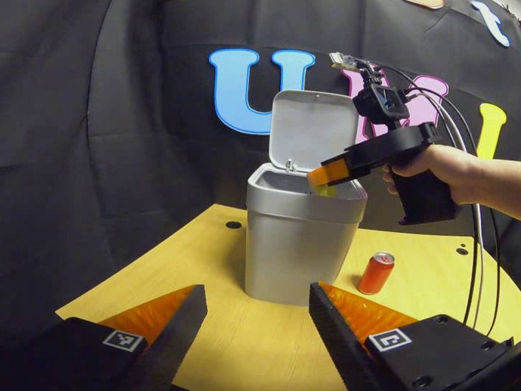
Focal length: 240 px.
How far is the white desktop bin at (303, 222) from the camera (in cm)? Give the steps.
Real span ≈ 19.3 cm
Opposite edges: (247, 191), (365, 205)
Span in pixels = √((365 − 247)² + (205 − 191)²) = 119 px
Distance from the camera = focal length × real span ÷ span in pixels = 240 × 19.3 ÷ 119 = 38.9 cm
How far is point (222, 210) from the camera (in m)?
0.912
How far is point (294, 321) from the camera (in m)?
0.396
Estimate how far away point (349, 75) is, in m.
0.619
